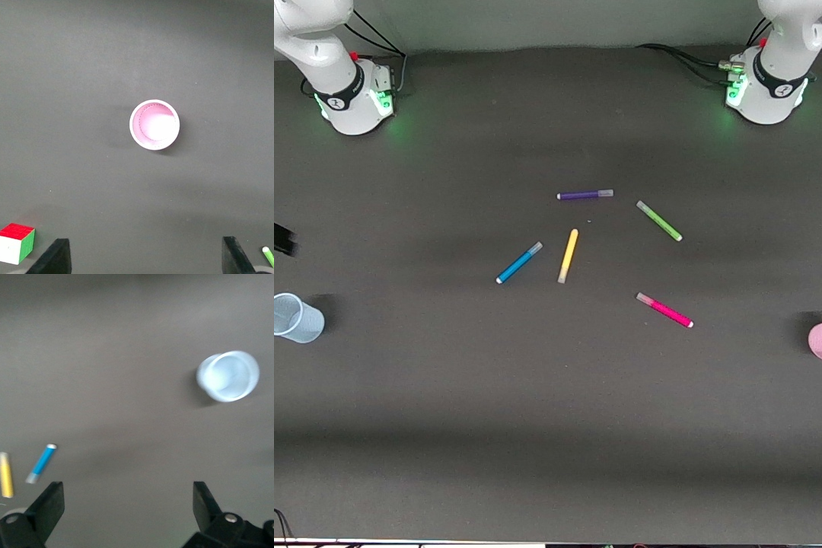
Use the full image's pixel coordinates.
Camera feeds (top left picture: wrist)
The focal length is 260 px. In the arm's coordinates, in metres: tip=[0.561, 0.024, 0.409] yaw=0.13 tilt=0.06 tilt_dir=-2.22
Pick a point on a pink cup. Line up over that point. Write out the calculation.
Pink cup: at (155, 124)
Where the gripper would land: (167, 159)
Offset right in the picture ~ -0.021 m
Offset up in the picture ~ 0.078 m
Picture right, in the arm's axes = (cos(yaw), sin(yaw)) = (cos(0.13), sin(0.13)) = (0.992, 0.130)
Picture up, in the arm's axes = (-sin(yaw), cos(yaw)) = (-0.130, 0.992)
Move = offset right * picture right + offset up * picture up = -0.021 * (0.992, 0.130) + 0.078 * (-0.130, 0.992) = (-0.031, 0.075) m
Target = tip + move = (0.561, 0.024) + (-0.031, 0.075) = (0.530, 0.099) m
Distance to move = sqrt((-0.031)**2 + 0.075**2) = 0.081 m
Lined up already (within 0.02 m)? 0.081 >= 0.02, so no
